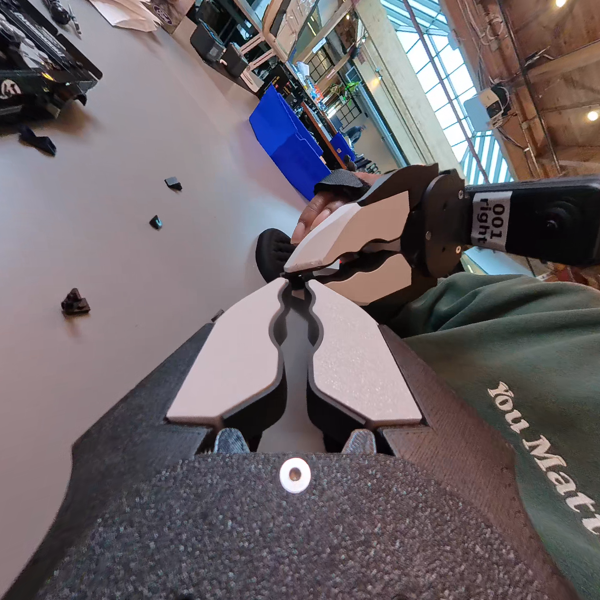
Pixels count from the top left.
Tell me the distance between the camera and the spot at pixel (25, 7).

7.2 inches, roughly.

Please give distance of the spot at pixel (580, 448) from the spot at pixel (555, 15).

I'd say 196.2 inches.

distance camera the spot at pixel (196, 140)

The camera is 14.1 inches from the spot at pixel (196, 140).

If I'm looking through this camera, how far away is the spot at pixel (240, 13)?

It's roughly 104.9 inches from the lens.

